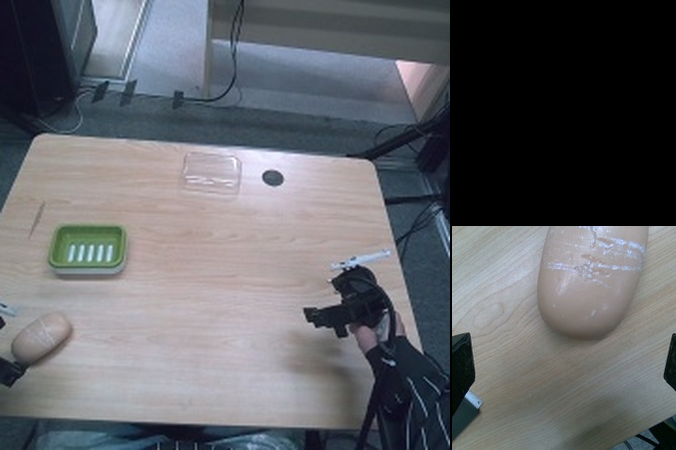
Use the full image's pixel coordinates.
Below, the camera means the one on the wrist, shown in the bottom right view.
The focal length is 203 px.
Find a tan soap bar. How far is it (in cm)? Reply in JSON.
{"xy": [593, 277], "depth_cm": 10.9}
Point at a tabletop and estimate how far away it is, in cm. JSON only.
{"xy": [504, 287], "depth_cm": 14.0}
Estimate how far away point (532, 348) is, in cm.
14.4
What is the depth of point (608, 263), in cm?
10.8
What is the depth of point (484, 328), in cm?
14.5
